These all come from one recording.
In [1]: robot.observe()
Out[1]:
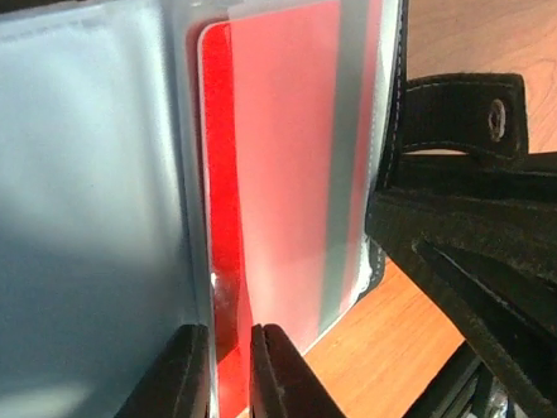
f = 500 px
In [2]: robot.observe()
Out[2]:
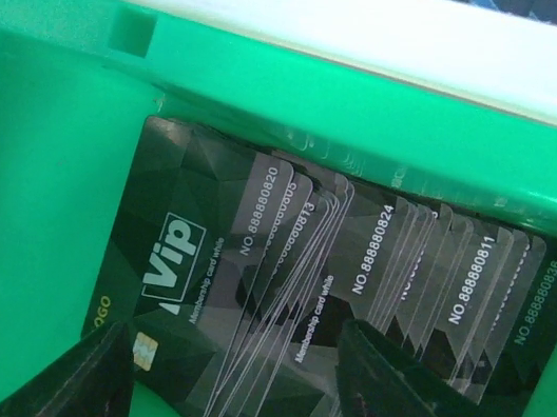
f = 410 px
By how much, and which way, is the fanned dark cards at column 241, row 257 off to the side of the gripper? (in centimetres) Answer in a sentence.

The sideways correction needed to align the end effector with the fanned dark cards at column 241, row 257 is 0.3 cm to the right.

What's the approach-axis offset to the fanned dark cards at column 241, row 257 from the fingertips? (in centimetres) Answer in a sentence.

The axial distance from the jaws to the fanned dark cards at column 241, row 257 is 3.6 cm.

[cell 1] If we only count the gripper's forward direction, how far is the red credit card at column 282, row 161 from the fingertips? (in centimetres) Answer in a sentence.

The remaining forward travel before the fingers are even with the red credit card at column 282, row 161 is 1.7 cm.

